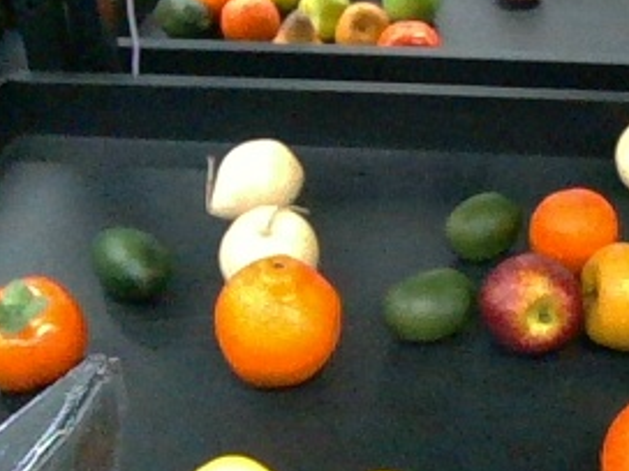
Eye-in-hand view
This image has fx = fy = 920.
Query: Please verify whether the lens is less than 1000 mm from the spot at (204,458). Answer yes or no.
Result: Yes.
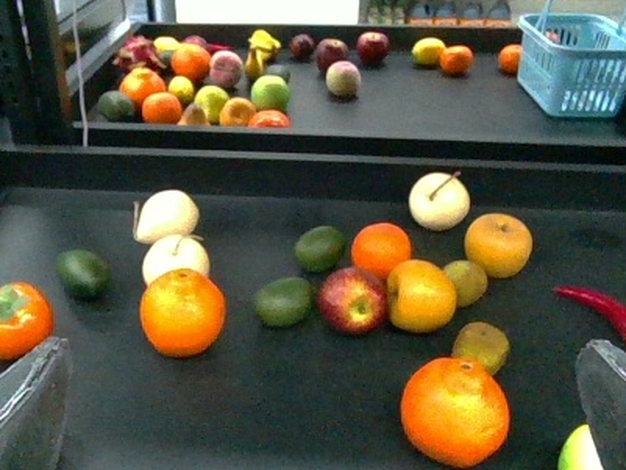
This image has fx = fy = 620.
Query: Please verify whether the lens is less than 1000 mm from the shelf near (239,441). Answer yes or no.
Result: Yes.
